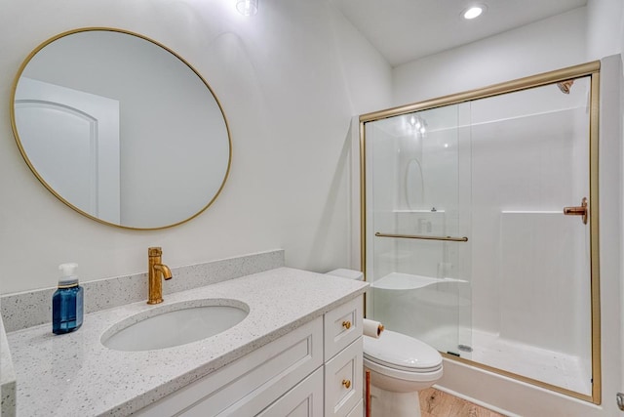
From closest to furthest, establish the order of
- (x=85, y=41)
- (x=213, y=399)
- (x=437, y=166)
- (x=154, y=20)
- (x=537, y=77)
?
(x=213, y=399), (x=85, y=41), (x=154, y=20), (x=537, y=77), (x=437, y=166)

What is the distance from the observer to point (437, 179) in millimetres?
2115

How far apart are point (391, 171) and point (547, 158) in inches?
45.5

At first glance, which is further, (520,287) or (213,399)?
(520,287)

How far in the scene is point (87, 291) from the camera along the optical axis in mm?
830

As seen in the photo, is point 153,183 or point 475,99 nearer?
point 153,183

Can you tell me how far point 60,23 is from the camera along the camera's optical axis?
0.82 m

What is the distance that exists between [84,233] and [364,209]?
170 centimetres

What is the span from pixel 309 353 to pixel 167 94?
105cm

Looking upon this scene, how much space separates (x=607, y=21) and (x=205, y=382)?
2329 mm

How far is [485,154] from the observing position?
235cm

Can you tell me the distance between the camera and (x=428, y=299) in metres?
2.07

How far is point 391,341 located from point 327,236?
0.73 meters

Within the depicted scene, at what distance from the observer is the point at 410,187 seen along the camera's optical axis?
2.25 meters

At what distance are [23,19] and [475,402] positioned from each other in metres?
2.61

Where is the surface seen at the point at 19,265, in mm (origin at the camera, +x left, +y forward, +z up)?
(771, 739, -149)

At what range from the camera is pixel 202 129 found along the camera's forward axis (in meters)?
1.17

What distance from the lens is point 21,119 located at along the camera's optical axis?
75cm

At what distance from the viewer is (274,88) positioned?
59.2 inches

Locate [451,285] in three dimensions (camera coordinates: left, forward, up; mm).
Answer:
(-1017, 2033, -560)

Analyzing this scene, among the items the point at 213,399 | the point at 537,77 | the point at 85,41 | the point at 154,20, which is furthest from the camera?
the point at 537,77

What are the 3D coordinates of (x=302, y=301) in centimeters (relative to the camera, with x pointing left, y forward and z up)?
(3, 92, -31)
